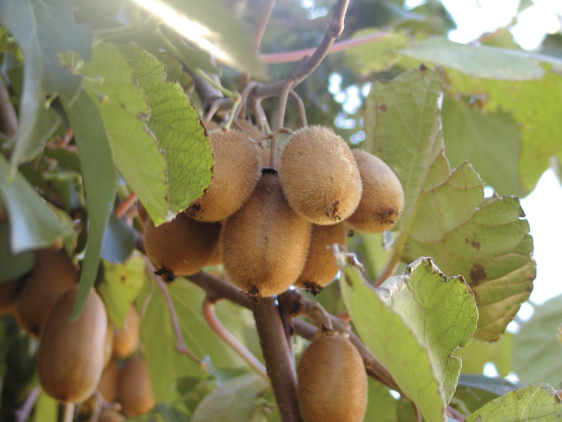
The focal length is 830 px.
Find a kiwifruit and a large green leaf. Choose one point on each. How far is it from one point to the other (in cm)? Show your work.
Kiwifruit: at (265, 241), depth ~ 35.2 cm
Large green leaf: at (448, 202), depth ~ 42.6 cm
Offset across the image ~ 9.4 cm
Depth offset = 42.6 - 35.2 = 7.4 cm
Straight-line distance = sqrt(offset across the image**2 + depth offset**2) = sqrt(9.4**2 + 7.4**2) = 12.0 cm
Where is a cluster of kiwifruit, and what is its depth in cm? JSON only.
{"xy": [276, 210], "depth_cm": 36.2}
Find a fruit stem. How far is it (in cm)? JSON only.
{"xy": [174, 317], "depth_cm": 52.0}
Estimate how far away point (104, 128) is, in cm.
32.8
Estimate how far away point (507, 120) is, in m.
0.630
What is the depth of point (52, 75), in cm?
30.7
